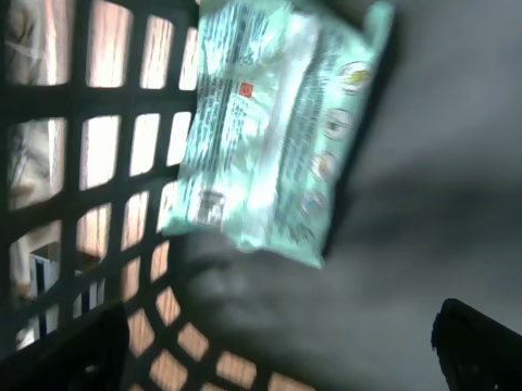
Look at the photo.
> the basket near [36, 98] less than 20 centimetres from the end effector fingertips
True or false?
true
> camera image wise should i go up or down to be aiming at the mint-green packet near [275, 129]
Nudge it up.
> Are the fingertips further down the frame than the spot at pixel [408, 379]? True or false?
False.
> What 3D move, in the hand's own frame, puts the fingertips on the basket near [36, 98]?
Shift 6.5 centimetres left, 5.4 centimetres up and 2.7 centimetres forward.
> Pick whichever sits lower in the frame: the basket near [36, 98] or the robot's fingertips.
The robot's fingertips are lower in the frame.
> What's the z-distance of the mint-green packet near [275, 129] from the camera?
About 14.1 centimetres from the camera.
